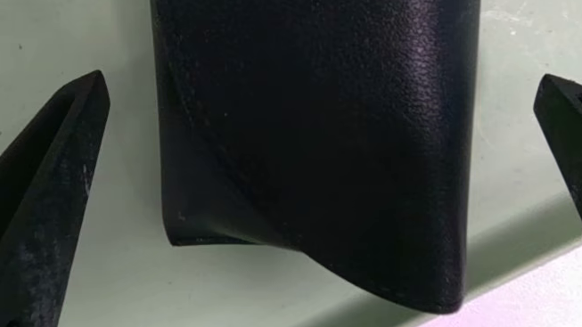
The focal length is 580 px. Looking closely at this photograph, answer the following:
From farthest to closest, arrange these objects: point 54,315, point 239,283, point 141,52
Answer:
point 239,283
point 141,52
point 54,315

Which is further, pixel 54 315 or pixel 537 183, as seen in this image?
pixel 537 183

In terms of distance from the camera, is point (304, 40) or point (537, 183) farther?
point (537, 183)

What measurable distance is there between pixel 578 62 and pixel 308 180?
0.084 meters

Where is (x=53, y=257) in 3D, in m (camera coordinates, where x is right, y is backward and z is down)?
(-0.037, -0.091, 0.015)

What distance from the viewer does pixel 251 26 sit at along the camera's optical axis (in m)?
0.107

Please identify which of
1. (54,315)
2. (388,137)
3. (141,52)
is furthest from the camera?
(141,52)

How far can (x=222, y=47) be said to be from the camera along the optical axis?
0.362ft

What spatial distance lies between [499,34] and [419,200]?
5.6 cm

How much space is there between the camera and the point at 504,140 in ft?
0.508

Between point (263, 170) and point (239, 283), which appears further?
point (239, 283)

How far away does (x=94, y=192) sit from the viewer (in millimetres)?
152

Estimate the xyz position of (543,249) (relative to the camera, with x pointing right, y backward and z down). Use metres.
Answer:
(0.069, -0.161, 0.023)

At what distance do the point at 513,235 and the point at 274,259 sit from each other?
0.067 m

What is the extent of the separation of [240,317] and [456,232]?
2.89 inches

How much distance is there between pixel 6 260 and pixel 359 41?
0.223ft

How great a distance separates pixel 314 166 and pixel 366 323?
0.229 feet

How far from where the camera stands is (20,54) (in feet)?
0.456

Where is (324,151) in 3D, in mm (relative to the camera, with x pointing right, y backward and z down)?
(7, -114, -2)

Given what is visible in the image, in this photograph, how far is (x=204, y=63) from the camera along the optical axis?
0.112 m

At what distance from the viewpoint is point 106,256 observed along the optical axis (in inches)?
6.25

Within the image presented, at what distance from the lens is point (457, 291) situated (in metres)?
0.127

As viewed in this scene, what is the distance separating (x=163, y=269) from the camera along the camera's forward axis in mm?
161
